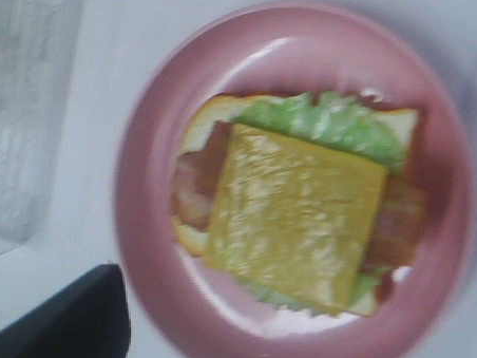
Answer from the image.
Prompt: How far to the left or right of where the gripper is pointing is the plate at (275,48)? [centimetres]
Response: 1.7 centimetres left

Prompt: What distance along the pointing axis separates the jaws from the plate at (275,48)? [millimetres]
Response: roughly 190 millimetres

